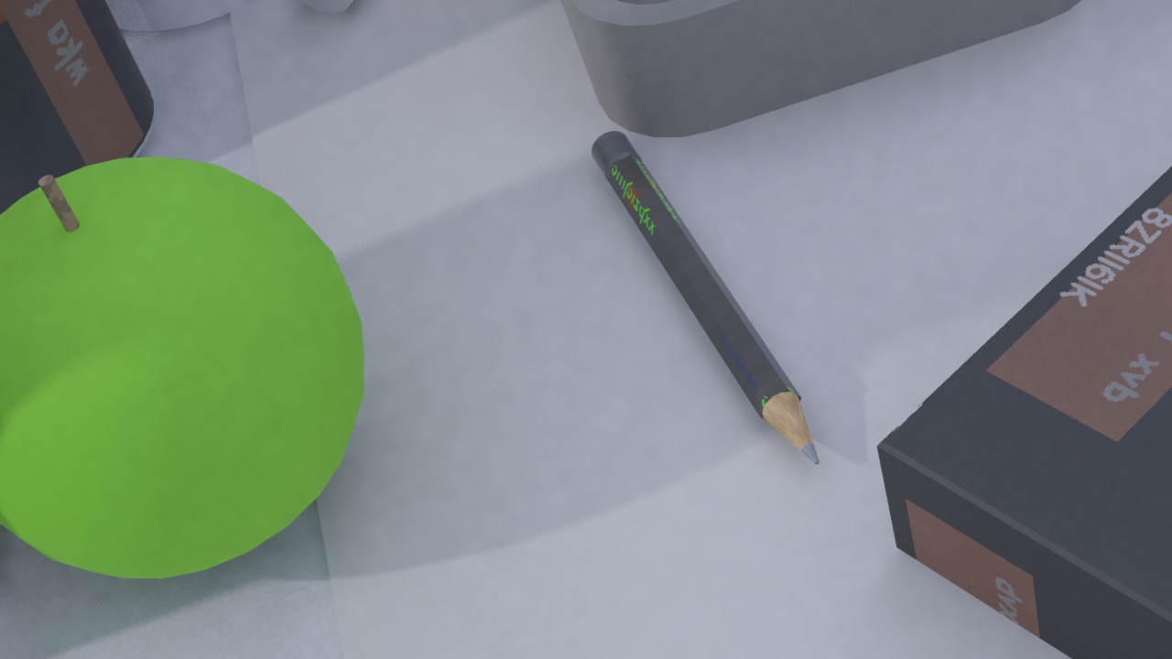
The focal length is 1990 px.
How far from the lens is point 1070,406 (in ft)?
0.98

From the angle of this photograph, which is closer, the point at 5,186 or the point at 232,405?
the point at 232,405

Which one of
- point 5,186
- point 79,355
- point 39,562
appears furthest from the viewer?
point 5,186

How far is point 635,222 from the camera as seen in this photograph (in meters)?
0.39

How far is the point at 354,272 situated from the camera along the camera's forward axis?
15.75 inches

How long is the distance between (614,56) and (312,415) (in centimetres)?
11.0

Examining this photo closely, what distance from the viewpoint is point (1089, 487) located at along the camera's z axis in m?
0.29

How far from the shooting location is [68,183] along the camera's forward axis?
33.2cm

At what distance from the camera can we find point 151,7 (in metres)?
0.47

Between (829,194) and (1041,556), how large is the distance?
0.12m

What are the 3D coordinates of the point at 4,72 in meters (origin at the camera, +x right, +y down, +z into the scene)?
(-0.119, -0.052, 0.406)

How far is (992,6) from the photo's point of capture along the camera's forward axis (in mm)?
399

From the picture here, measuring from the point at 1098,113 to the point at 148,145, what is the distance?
0.21 metres

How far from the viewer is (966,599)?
31.3 centimetres

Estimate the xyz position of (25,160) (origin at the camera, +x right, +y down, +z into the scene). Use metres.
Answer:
(-0.118, -0.036, 0.421)

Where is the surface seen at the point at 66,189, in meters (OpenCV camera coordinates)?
(-0.086, -0.023, 0.330)

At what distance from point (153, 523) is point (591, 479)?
77mm

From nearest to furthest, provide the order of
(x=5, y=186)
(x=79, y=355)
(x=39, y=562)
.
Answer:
1. (x=79, y=355)
2. (x=39, y=562)
3. (x=5, y=186)

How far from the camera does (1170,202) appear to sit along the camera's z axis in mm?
324

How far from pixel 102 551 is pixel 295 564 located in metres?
0.04

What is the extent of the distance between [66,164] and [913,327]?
0.19m

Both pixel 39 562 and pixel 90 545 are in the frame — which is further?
pixel 39 562

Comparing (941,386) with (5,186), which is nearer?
(941,386)
